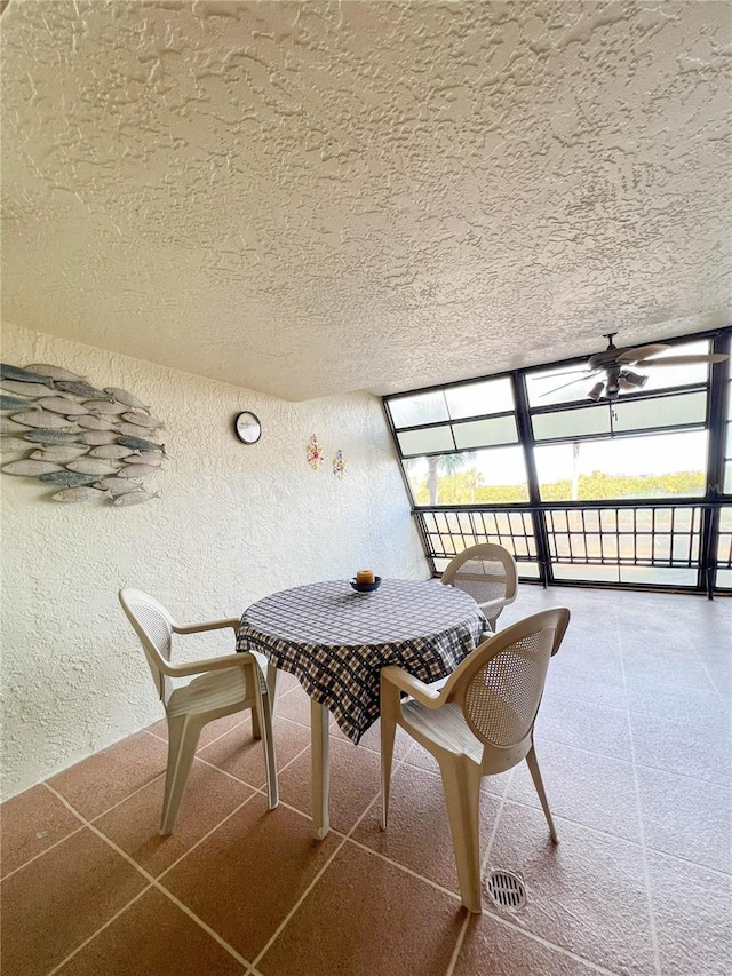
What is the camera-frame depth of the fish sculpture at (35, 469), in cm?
164.5
